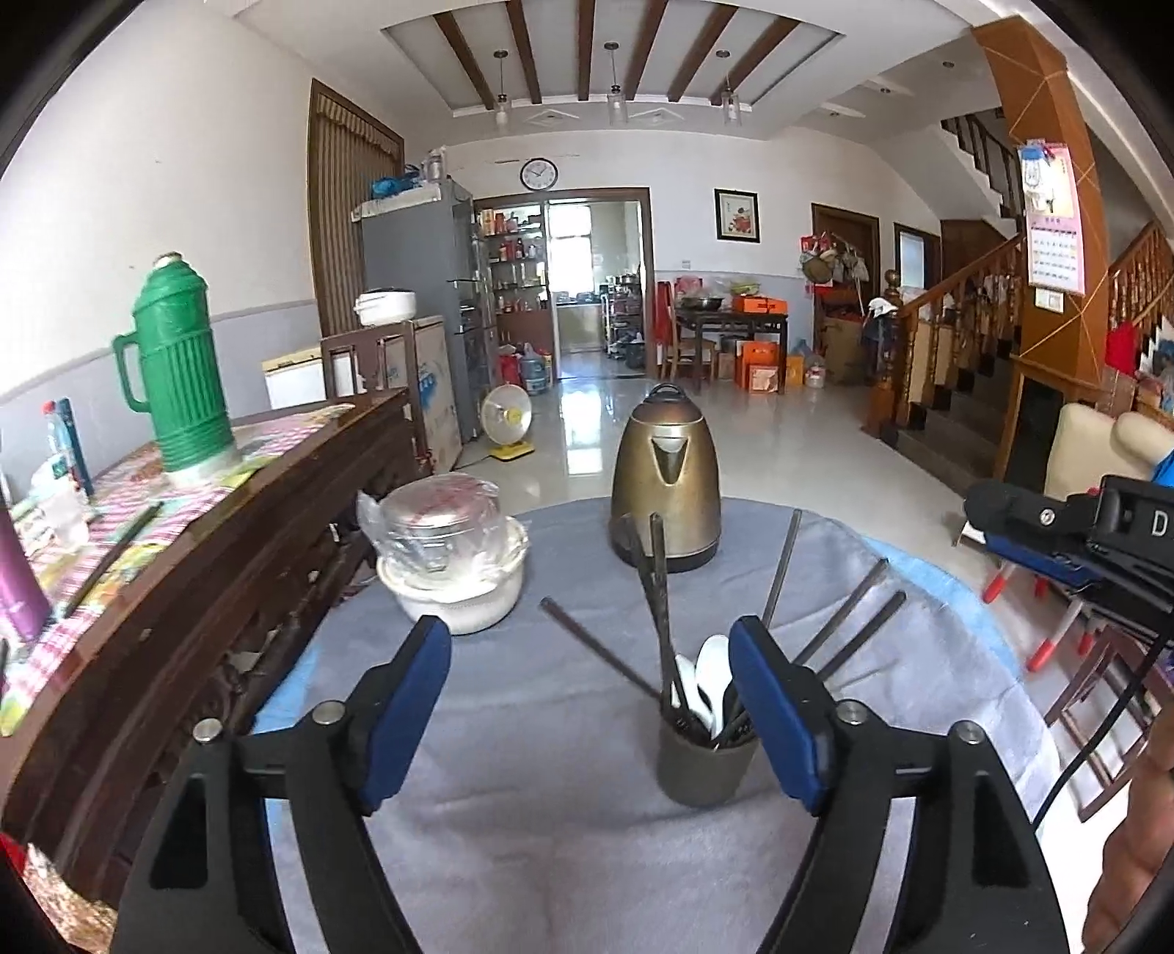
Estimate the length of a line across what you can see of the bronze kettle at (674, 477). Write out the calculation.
Actual size ≈ 13.5 cm
Edge pixels: (613, 477), (718, 477)
Size in the image = 718 - 613 = 105 px
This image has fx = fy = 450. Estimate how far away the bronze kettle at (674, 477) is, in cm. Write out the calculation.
Depth = focal length * actual size / size in the image = 450 * 13.5 / 105 = 57.9 cm
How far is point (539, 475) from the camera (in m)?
2.383
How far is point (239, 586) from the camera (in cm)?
37.0
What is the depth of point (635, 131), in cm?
325.6
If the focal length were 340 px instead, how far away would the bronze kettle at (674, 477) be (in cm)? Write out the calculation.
Depth = focal length * actual size / size in the image = 340 * 13.5 / 105 = 43.7 cm
